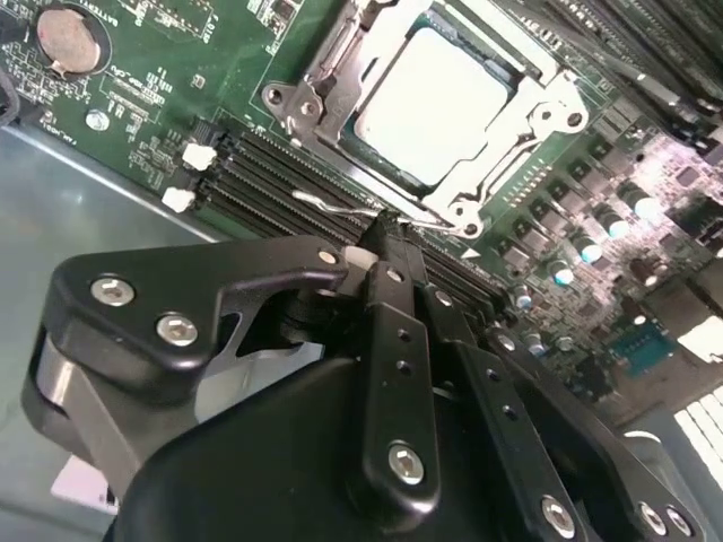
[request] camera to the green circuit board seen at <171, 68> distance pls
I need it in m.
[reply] 0.158
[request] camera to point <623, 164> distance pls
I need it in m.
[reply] 0.165
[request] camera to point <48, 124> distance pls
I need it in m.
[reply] 0.171
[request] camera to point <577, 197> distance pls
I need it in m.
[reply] 0.173
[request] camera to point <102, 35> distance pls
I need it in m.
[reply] 0.151
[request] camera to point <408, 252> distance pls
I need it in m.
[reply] 0.142
